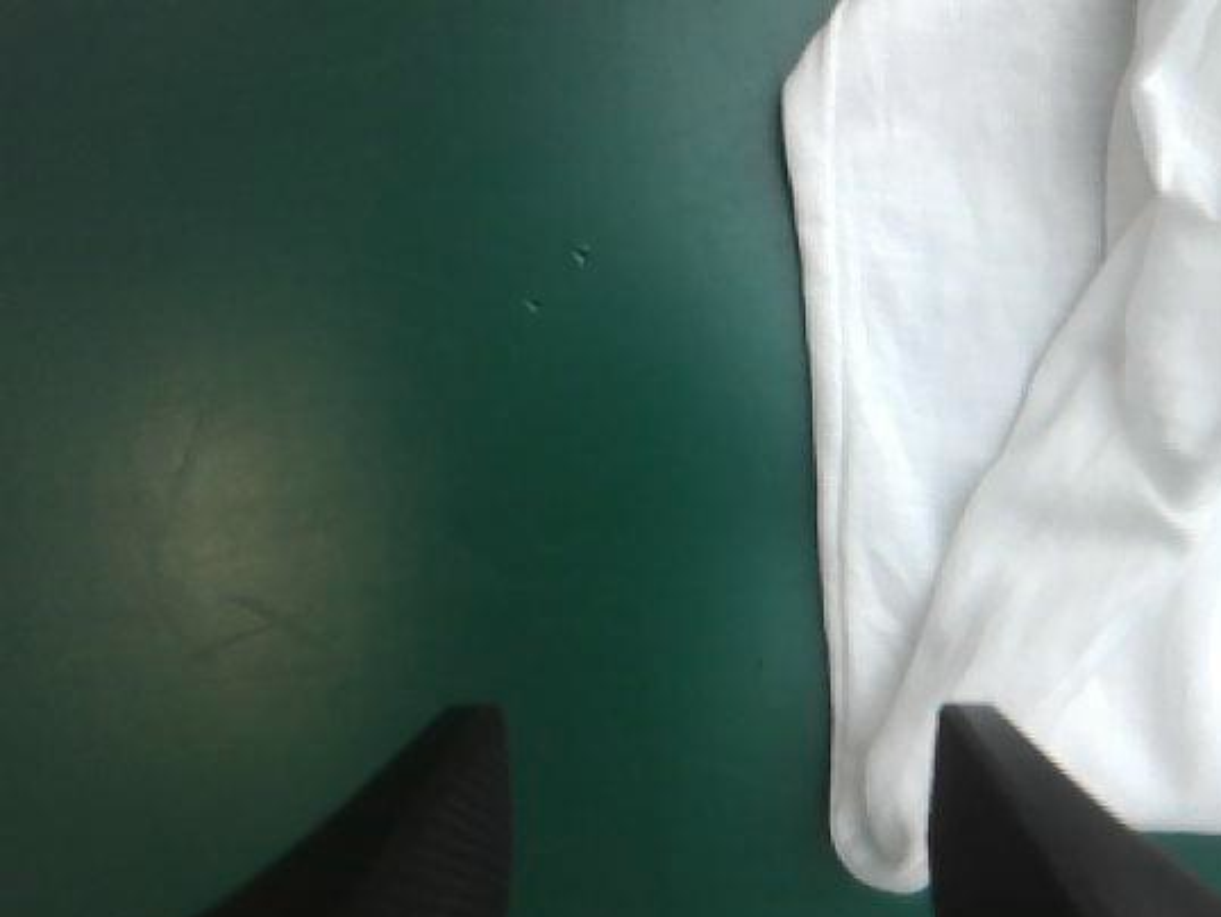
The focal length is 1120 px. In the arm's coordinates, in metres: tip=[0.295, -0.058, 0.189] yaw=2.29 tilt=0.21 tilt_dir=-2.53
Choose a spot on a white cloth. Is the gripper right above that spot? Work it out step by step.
White cloth: pixel (1138, 470)
Going straight down, the gripper lands at: (711, 564)
Error right in the picture ≈ 0.078 m
Error up in the picture ≈ 0.019 m
Picture right, in the arm's axes = (cos(yaw), sin(yaw)) = (cos(2.29), sin(2.29)) = (-0.659, 0.752)
Picture up, in the arm's axes = (-sin(yaw), cos(yaw)) = (-0.752, -0.659)
Move = error right * picture right + error up * picture up = 0.078 * (-0.659, 0.752) + 0.019 * (-0.752, -0.659) = (-0.066, 0.046) m
Target = tip + move = (0.295, -0.058) + (-0.066, 0.046) = (0.229, -0.012) m
Distance to move = sqrt((-0.066)^2 + 0.046^2) = 0.080 m
Lined up (within 0.02 m)? 0.080 >= 0.02, so no
